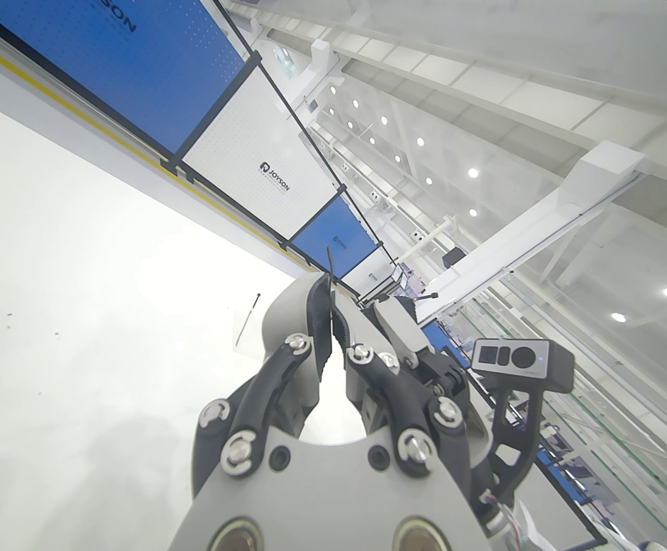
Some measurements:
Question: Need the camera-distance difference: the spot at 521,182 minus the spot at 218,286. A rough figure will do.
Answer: 280 centimeters

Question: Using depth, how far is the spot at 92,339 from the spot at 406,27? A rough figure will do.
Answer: 543 centimeters

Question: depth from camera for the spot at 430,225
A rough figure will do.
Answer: 483 centimeters

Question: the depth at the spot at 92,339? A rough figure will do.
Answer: 21 centimeters

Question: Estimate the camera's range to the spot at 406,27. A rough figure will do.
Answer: 350 centimeters

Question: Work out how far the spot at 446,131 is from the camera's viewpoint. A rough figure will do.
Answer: 376 centimeters

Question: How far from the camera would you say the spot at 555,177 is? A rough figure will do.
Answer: 279 centimeters

